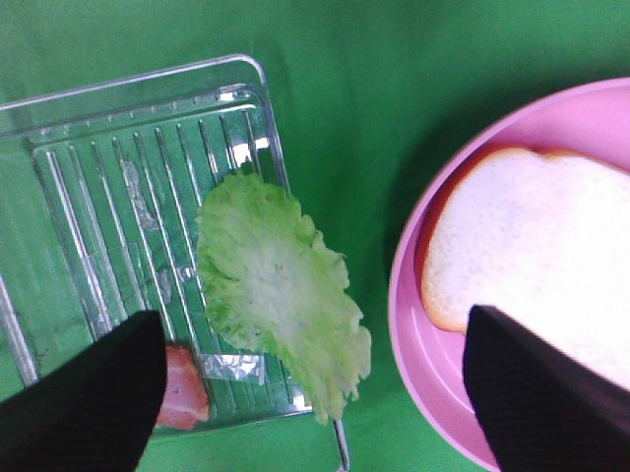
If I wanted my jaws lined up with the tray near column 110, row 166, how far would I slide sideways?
9.9 cm to the left
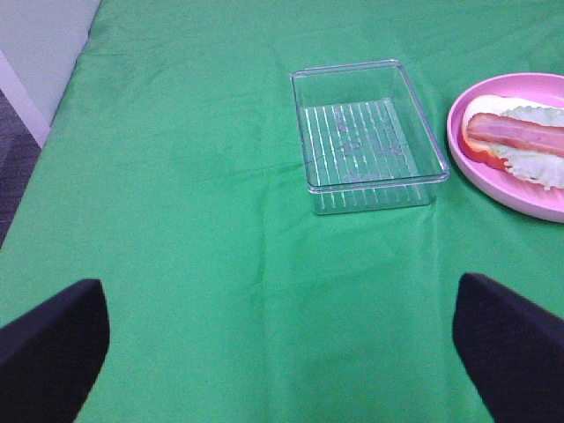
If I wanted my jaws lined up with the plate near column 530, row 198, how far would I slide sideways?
24.8 cm to the right
